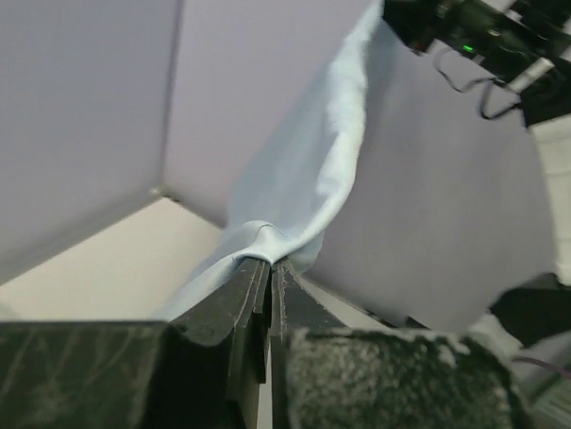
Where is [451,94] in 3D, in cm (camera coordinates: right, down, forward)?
(28.4, -20.4, 63.0)

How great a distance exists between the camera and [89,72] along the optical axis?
2.193 ft

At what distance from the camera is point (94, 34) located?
64.3 cm

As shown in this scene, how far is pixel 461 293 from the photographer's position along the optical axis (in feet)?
2.607

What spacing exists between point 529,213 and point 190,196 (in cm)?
80.1

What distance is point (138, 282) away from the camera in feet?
2.487

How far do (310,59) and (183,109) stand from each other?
1.180 feet

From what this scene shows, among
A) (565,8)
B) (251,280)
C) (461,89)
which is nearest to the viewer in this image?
(251,280)

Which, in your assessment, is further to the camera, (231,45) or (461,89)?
(231,45)

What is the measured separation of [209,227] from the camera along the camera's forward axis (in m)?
0.959

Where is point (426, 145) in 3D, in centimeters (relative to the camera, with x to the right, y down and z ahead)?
(26.2, -12.9, 68.7)

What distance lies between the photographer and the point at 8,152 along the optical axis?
1.971 ft

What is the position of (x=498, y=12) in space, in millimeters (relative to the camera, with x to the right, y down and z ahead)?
(236, -222, 406)

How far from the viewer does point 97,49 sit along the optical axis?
662mm

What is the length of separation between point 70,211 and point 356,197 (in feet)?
2.024

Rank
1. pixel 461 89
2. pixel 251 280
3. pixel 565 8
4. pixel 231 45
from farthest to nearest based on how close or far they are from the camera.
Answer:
pixel 231 45 → pixel 461 89 → pixel 565 8 → pixel 251 280

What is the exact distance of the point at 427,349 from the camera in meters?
0.033

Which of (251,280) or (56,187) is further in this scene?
(56,187)

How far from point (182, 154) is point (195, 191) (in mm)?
106

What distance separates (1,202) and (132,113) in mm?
316

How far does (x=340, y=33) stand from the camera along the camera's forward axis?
670 millimetres

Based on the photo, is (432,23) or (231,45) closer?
(432,23)

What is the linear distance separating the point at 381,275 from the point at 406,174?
25.9 centimetres
